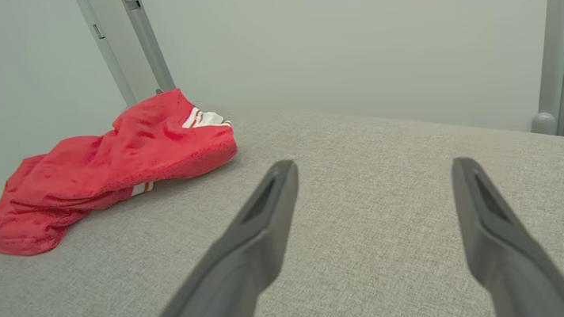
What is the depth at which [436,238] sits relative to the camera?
273 millimetres

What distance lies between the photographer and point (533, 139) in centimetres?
36.7

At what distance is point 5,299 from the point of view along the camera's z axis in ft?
1.212

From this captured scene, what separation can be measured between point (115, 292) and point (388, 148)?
0.889ft

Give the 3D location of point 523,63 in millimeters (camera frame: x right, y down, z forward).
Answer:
(401, -158, 583)

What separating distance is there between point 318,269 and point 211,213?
0.435 ft

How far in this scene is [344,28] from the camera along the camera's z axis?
2.453 ft

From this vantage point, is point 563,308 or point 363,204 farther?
point 363,204

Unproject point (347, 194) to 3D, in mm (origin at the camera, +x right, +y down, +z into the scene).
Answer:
(58, 32, 344)

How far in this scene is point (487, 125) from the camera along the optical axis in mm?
675

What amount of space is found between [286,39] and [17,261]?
0.614m

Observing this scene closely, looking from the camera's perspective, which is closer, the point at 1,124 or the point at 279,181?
the point at 279,181

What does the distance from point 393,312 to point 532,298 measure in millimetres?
190

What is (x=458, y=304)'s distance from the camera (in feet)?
0.741

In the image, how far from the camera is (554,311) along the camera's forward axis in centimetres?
5.9

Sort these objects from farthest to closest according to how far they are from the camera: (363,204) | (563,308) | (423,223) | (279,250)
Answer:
1. (363,204)
2. (423,223)
3. (279,250)
4. (563,308)

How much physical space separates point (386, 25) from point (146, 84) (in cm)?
69.9

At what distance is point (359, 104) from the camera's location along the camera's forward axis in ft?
2.699

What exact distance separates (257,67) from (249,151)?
0.520 meters

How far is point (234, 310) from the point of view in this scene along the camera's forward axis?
2.94 inches

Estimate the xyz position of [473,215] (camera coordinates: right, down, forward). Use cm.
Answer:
(4.2, 1.3, 8.1)

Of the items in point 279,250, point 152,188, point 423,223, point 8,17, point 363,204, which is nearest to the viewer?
point 279,250
